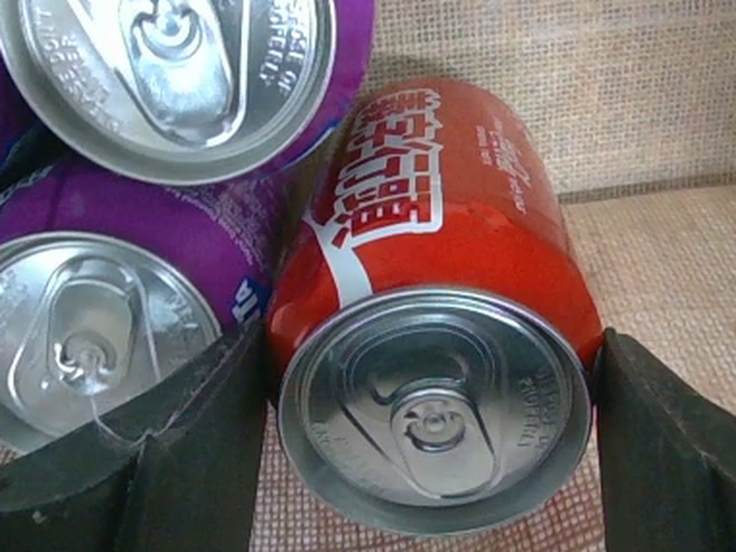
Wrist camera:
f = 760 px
(1) I'd like to know the width of the red can. [inches] Answer in JSON.
Solution: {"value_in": 2.1}
(2) Estimate how far from the lens the red can is. [inches] Answer in JSON.
Solution: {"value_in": 4.6}
